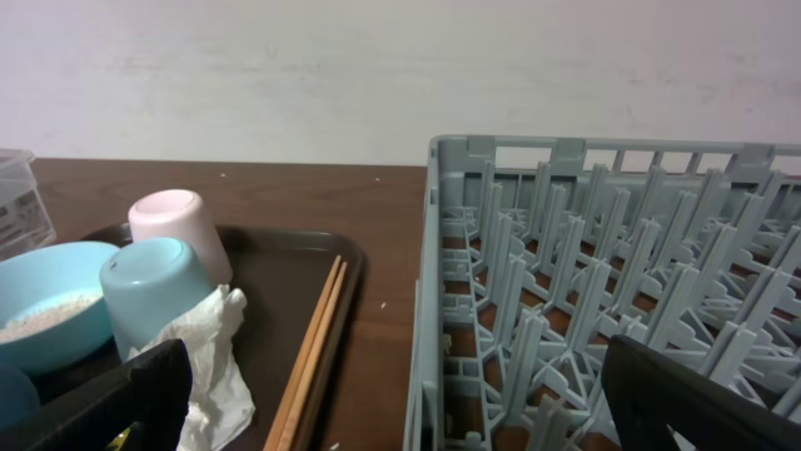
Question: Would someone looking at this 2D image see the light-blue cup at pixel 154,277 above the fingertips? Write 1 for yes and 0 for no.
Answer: 1

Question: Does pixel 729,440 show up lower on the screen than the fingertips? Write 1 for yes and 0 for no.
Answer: 1

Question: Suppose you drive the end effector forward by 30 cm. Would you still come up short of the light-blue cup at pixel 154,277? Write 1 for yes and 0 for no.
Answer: 0

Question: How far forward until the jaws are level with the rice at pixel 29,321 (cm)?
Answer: ~18.9 cm

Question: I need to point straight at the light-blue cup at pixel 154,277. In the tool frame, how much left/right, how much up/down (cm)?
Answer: 15.0 cm left; 6.2 cm down

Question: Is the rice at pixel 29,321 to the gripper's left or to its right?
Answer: left

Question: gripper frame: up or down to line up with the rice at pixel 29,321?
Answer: down

